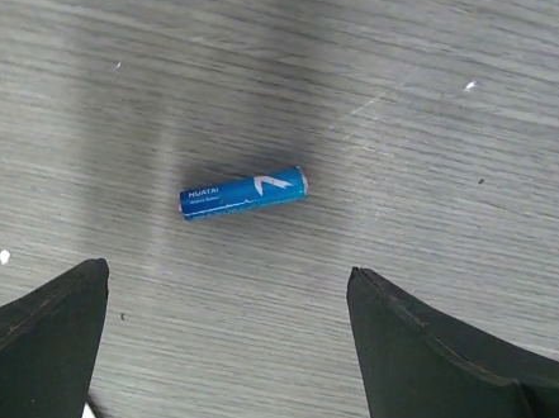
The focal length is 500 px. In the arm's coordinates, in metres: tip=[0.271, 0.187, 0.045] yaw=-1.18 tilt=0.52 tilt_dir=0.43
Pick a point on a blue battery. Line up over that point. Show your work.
Blue battery: at (279, 188)
Going straight down, the gripper lands at: (229, 233)
Offset right in the image ≈ 0.016 m
Offset up in the image ≈ 0.020 m
Image right, in the arm's axes = (cos(yaw), sin(yaw)) = (cos(-1.18), sin(-1.18)) = (0.381, -0.925)
Image up, in the arm's axes = (-sin(yaw), cos(yaw)) = (0.925, 0.381)
Move = offset right * image right + offset up * image up = 0.016 * (0.381, -0.925) + 0.020 * (0.925, 0.381) = (0.025, -0.007) m
New position = tip + move = (0.271, 0.187) + (0.025, -0.007) = (0.296, 0.180) m
Distance to move = sqrt(0.025^2 + (-0.007)^2) = 0.026 m
Lined up before the move (within 0.02 m)? 0.026 >= 0.02, so no
